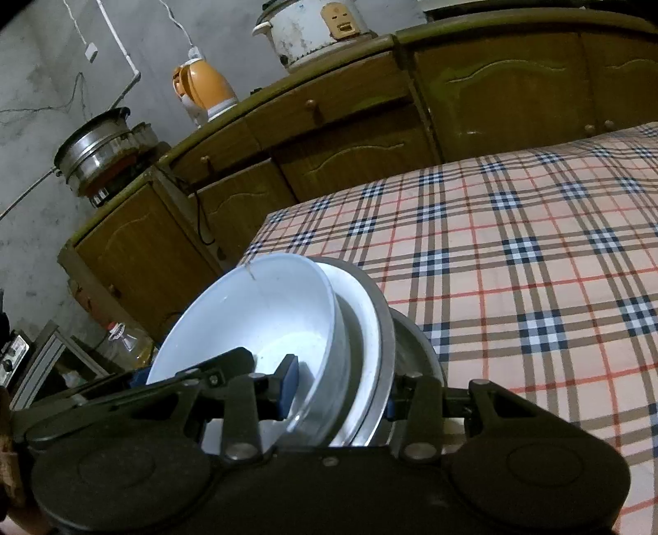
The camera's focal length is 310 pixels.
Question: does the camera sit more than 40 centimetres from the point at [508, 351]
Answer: No

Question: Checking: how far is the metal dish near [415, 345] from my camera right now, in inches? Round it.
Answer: 8 inches

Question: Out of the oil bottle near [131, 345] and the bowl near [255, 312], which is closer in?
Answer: The bowl

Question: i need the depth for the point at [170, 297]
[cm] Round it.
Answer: 101 centimetres

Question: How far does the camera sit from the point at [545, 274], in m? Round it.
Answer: 0.23 metres

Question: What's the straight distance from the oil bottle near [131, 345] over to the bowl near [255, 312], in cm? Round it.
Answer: 106 centimetres

